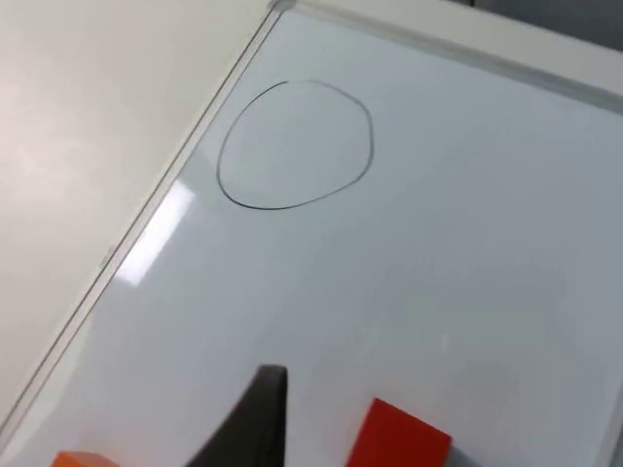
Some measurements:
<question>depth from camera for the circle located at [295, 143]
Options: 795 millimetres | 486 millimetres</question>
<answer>486 millimetres</answer>
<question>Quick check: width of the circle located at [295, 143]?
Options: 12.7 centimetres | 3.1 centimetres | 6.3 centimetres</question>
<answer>12.7 centimetres</answer>
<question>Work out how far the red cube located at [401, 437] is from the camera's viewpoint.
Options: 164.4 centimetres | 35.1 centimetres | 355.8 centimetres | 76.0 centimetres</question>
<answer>35.1 centimetres</answer>
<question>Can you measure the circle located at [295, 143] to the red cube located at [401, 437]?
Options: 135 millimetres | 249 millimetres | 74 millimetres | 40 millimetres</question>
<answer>249 millimetres</answer>
